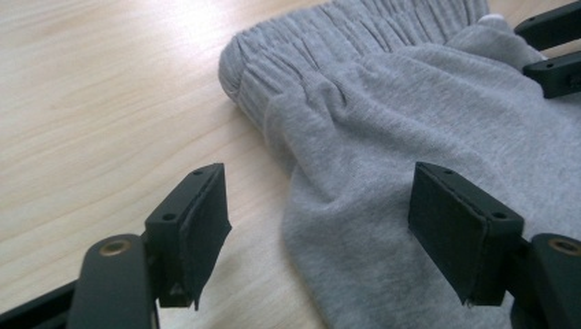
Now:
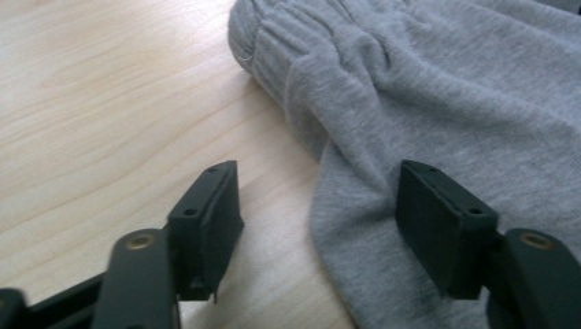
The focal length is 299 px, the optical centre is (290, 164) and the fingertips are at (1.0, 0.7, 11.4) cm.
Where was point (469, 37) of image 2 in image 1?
[408, 83]
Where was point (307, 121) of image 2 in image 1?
[281, 145]
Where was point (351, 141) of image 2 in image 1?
[311, 162]
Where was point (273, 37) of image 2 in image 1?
[255, 78]
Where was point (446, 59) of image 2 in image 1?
[391, 99]
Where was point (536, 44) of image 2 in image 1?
[459, 90]
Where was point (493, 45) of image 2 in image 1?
[427, 90]
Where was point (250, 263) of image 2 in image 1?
[233, 261]
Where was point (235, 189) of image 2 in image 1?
[221, 192]
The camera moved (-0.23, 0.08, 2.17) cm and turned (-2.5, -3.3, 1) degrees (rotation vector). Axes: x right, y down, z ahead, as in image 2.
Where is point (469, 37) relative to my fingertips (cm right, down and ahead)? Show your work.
Same point in image 1: (408, 83)
Lens distortion: small
Corrected for the turn = (408, 83) rotated by (2.5, 3.3, -1) degrees = (429, 64)
Disparity in x = 429 - 469 = -40 px
Pixels from centre = 429 - 290 = 139 px
Depth = (focal length × move right - pixels from centre × move ahead) / disparity = (299 × (-0.23) - 139 × 2.17) / (-40) = (-68.77 - 301.63) / (-40) = -370.4 / (-40) = 9.3 cm
Right of the camera = (x - centre x) × depth / focal length = (469 - 290) × 9.3 / 299 = 5.6 cm
Down from the camera = (y - centre y) × depth / focal length = (37 - 164) × 9.3 / 299 = -4.0 cm
Offset = (right, down, depth) - fingertips = (5.6, -4.0, 9.3) - (1.0, 0.7, 11.4) = (4.6, -4.7, -2.1) cm
Would closing now pinch that exact spot? no
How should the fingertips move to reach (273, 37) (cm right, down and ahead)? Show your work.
Same point in image 1: (255, 78)
Lens distortion: small
Corrected for the turn = (255, 78) rotated by (2.5, 3.3, -1) degrees = (270, 65)
Disparity in y = 65 - 37 = 28 px
Pixels from centre = 65 - 164 = -99 px
Depth = (focal length × move down - pixels from centre × move ahead) / disparity = (299 × 0.08 - (-99) × 2.17) / 28 = (23.92 - (-214.83)) / 28 = 238.75 / 28 = 8.5 cm
Right of the camera = (x - centre x) × depth / focal length = (273 - 290) × 8.5 / 299 = -0.5 cm
Down from the camera = (y - centre y) × depth / focal length = (37 - 164) × 8.5 / 299 = -3.6 cm
Offset = (right, down, depth) - fingertips = (-0.5, -3.6, 8.5) - (1.0, 0.7, 11.4) = (-1.5, -4.3, -2.9) cm
Would closing now pinch that exact spot? no
